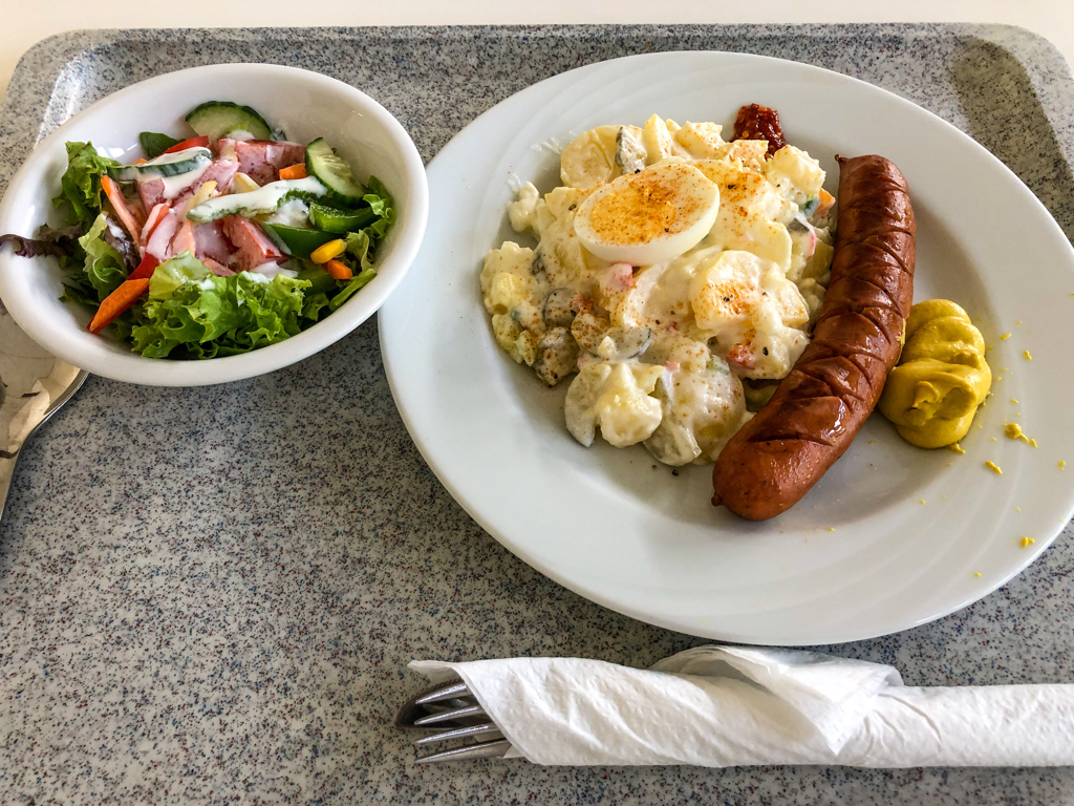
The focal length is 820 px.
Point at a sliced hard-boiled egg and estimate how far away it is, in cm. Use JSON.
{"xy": [649, 214], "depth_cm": 33.0}
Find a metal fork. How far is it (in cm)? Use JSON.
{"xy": [452, 723], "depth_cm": 25.9}
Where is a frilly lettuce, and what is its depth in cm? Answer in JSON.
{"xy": [214, 312], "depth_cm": 28.0}
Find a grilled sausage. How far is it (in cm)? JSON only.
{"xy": [832, 353], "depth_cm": 30.8}
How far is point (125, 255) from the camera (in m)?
0.30
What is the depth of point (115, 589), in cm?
28.4
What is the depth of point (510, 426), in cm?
30.5
